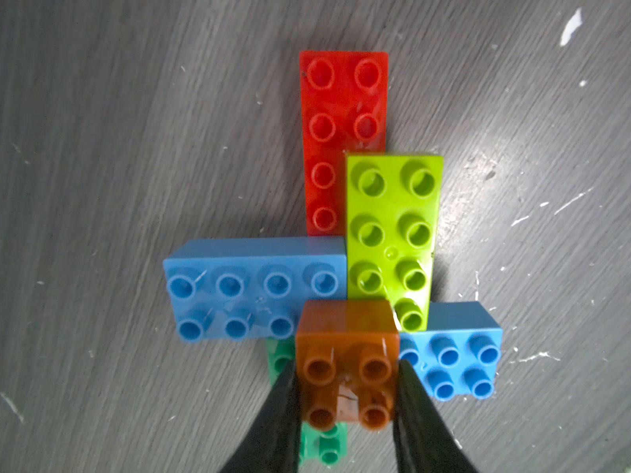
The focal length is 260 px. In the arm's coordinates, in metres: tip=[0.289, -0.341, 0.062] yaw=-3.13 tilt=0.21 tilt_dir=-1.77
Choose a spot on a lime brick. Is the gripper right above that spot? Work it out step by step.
Lime brick: pixel (392, 184)
Spot straight below the gripper: (343, 377)
Offset right in the image ≈ 0.016 m
Offset up in the image ≈ 0.065 m
Image right, in the arm's axes = (cos(yaw), sin(yaw)) = (cos(-3.13), sin(-3.13)) = (-1.000, -0.012)
Image up, in the arm's axes = (-sin(yaw), cos(yaw)) = (0.012, -1.000)
Move = offset right × image right + offset up × image up = 0.016 × (-1.000, -0.012) + 0.065 × (0.012, -1.000) = (-0.015, -0.065) m
Target = tip + move = (0.289, -0.341) + (-0.015, -0.065) = (0.274, -0.406) m
Distance to move = √((-0.015)² + (-0.065)²) = 0.067 m
Lined up (within 0.02 m)? 0.067 ≥ 0.02, so no
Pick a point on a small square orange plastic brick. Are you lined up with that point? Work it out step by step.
Small square orange plastic brick: pixel (348, 332)
Spot straight below the gripper: (343, 377)
Offset right in the image ≈ 0.000 m
Offset up in the image ≈ 0.027 m
Image right, in the arm's axes = (cos(yaw), sin(yaw)) = (cos(-3.13), sin(-3.13)) = (-1.000, -0.012)
Image up, in the arm's axes = (-sin(yaw), cos(yaw)) = (0.012, -1.000)
Move = offset right × image right + offset up × image up = 0.000 × (-1.000, -0.012) + 0.027 × (0.012, -1.000) = (0.000, -0.027) m
Target = tip + move = (0.289, -0.341) + (0.000, -0.027) = (0.289, -0.368) m
Distance to move = √(0.000² + (-0.027)²) = 0.027 m
Lined up (within 0.02 m)? 0.027 ≥ 0.02, so no
